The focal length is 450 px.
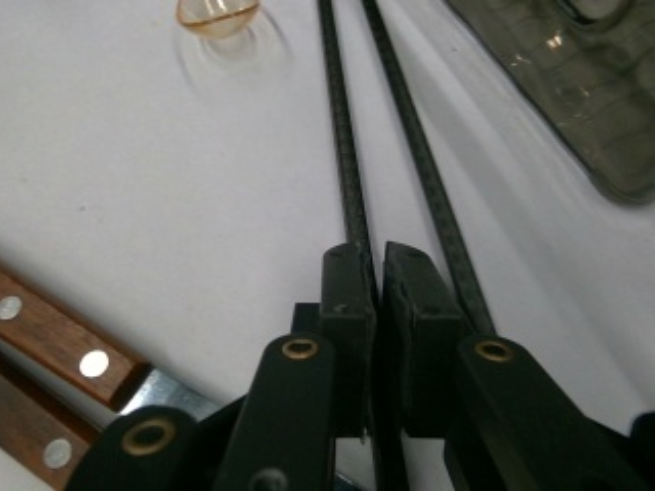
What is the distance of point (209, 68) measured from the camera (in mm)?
146

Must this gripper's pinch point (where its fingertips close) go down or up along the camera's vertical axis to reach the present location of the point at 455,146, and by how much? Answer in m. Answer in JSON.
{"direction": "up", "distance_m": 0.036}

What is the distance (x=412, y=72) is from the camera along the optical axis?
0.141m

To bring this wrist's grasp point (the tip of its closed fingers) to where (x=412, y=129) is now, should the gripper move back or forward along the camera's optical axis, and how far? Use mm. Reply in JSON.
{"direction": "forward", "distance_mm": 19}

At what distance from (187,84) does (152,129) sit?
0.020 meters

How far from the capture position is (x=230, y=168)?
130 mm

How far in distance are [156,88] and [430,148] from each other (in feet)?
0.293

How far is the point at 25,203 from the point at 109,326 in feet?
0.161

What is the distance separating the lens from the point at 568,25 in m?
0.109

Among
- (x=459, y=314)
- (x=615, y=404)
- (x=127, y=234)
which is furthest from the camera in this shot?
(x=127, y=234)

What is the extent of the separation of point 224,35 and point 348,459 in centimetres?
13.7

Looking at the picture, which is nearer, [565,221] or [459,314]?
[459,314]

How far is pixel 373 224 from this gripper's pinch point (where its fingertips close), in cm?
1.6

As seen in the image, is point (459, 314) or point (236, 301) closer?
point (459, 314)

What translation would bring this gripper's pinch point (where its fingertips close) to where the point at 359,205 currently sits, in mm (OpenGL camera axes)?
(0, 18, -10)

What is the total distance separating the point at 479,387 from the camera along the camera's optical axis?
0.196 feet

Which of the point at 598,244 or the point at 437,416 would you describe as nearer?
the point at 437,416

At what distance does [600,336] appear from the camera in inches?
4.22

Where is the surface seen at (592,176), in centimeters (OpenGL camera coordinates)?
(7.3, 1.9, -12.2)

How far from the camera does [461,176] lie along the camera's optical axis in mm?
126

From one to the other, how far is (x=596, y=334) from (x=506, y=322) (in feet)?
0.071

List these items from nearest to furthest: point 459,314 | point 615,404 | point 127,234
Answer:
point 459,314, point 615,404, point 127,234

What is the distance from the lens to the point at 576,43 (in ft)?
0.356

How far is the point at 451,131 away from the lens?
132 millimetres

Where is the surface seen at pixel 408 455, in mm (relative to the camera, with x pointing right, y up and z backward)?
(15, -39, -83)

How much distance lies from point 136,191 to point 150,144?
0.017m

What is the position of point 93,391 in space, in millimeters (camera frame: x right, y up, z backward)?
(-52, -32, -98)
